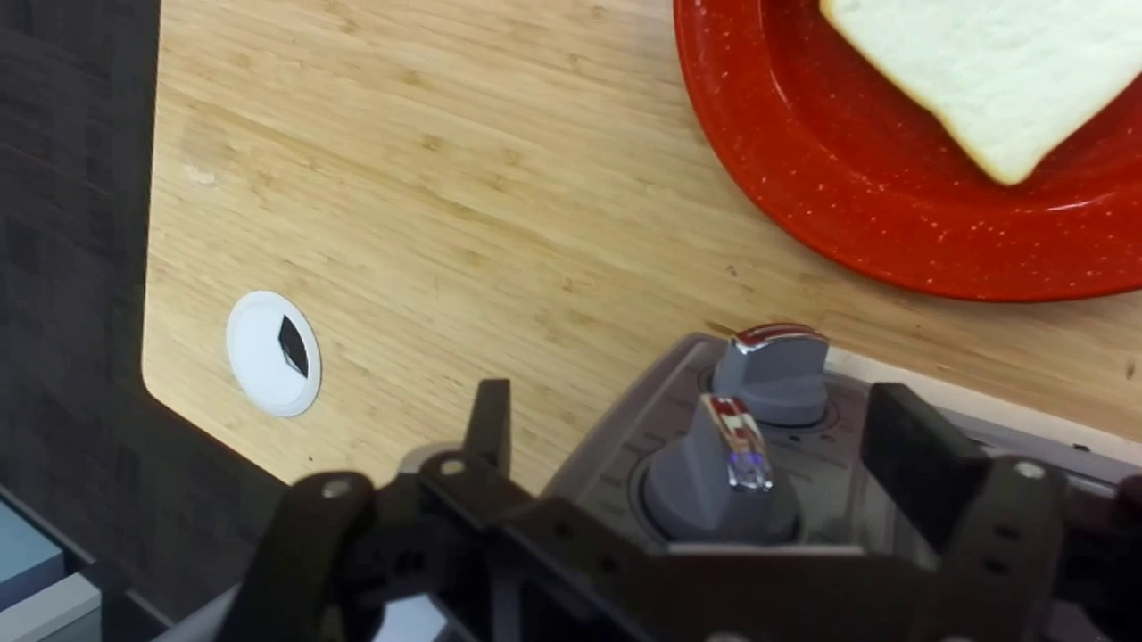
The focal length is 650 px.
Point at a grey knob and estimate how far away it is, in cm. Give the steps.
Location: (771, 366)
Edges: (715, 373), (823, 375)
Apparent span = sqrt((823 - 715)^2 + (375 - 373)^2) = 108 px
Physical span ≈ 3.3 cm
Depth = focal length * physical span / apparent span = 650 * 3.3 / 108 = 19.9 cm
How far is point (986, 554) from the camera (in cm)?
8.7
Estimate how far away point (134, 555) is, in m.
2.304
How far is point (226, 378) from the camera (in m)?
0.503
